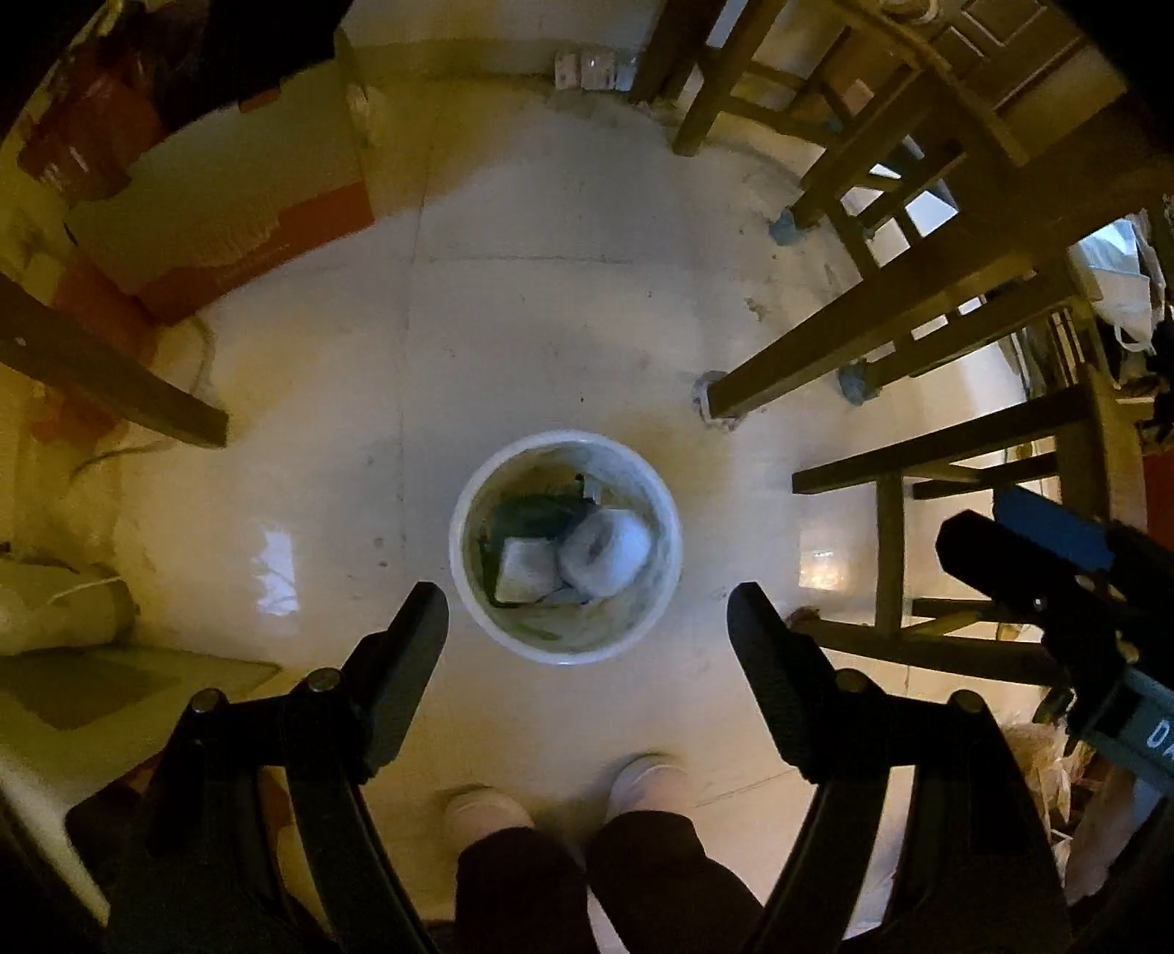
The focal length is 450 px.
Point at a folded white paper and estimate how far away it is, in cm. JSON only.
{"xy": [523, 569], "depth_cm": 35.3}
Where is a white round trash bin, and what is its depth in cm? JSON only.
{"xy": [470, 588], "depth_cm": 31.7}
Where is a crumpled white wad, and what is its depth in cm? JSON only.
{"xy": [606, 551], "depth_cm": 35.9}
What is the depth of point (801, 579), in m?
0.56
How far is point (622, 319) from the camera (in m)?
0.56
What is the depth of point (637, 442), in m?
0.54
